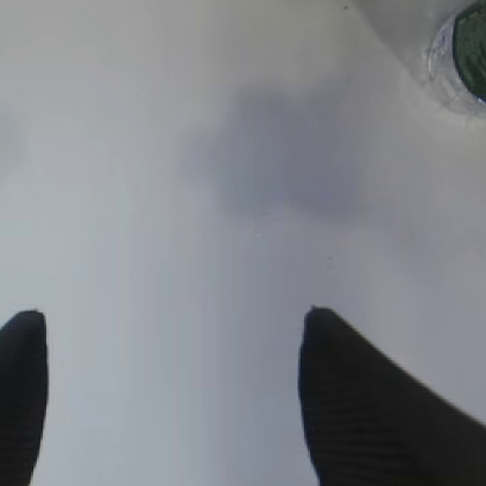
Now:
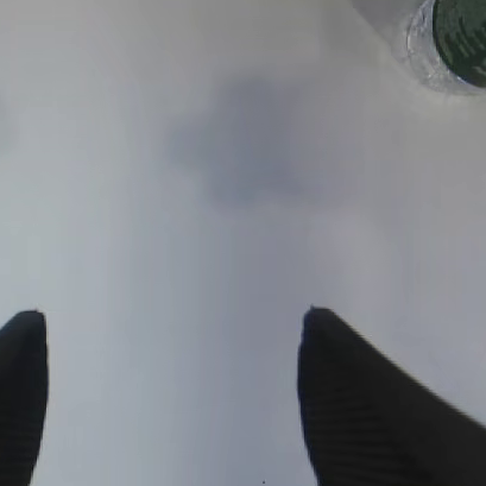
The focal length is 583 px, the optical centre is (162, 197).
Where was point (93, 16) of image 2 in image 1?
[113, 43]
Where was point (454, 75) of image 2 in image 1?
[475, 97]
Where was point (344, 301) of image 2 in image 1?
[367, 326]
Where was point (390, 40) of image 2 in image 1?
[409, 64]
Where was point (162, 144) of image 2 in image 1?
[181, 168]
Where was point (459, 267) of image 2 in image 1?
[485, 292]
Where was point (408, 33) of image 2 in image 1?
[428, 56]
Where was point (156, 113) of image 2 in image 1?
[175, 138]
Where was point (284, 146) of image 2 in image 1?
[304, 170]
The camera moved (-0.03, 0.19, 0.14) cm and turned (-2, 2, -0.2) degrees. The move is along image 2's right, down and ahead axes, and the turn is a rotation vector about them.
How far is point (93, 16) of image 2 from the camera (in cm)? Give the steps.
In image 1: (113, 43)
Lens distortion: small
With the camera's turn undone = (113, 43) rotated by (2, -2, 0.2) degrees = (92, 20)
Disparity in y = 20 - 16 = 4 px, too small to triangulate
Depth ~ 27.7 cm
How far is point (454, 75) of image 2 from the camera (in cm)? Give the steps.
In image 1: (475, 97)
Lens distortion: small
With the camera's turn undone = (475, 97) rotated by (2, -2, 0.2) degrees = (452, 79)
Disparity in y = 79 - 75 = 4 px, too small to triangulate
Depth ~ 26.8 cm
